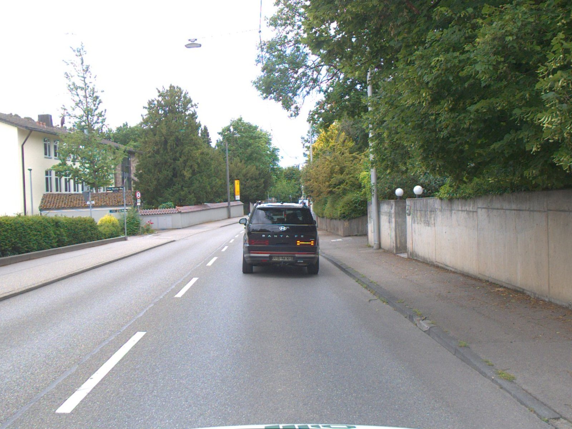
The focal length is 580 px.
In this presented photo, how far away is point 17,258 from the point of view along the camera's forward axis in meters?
20.3

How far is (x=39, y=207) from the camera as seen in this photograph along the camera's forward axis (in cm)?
4826

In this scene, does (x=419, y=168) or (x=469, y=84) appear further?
(x=419, y=168)

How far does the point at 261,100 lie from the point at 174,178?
38.1 m

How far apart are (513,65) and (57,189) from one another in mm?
50876

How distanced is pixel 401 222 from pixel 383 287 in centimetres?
653

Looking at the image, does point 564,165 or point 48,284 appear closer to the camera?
point 564,165

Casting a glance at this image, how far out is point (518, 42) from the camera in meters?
5.40

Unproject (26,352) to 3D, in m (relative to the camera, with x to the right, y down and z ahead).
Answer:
(-3.02, 1.54, 6.72)

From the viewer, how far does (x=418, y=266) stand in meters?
14.6

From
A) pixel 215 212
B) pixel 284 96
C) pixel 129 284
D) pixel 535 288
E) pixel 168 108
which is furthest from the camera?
pixel 215 212

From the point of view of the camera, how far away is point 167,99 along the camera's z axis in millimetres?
60220

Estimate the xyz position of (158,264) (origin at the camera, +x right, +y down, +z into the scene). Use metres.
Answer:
(-4.23, 1.58, 19.19)

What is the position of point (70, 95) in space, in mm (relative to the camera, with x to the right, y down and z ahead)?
(-18646, -9761, 49656)

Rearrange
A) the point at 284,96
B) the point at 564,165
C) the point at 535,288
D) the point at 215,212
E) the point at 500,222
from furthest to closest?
the point at 215,212, the point at 284,96, the point at 500,222, the point at 535,288, the point at 564,165

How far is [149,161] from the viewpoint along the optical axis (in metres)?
59.8

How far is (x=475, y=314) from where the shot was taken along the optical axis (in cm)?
818

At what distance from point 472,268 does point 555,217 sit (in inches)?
138

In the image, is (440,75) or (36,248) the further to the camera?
(36,248)

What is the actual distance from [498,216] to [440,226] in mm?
3339

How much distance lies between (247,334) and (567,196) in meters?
4.67

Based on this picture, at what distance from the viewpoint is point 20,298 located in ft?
39.6

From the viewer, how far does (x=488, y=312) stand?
8206mm
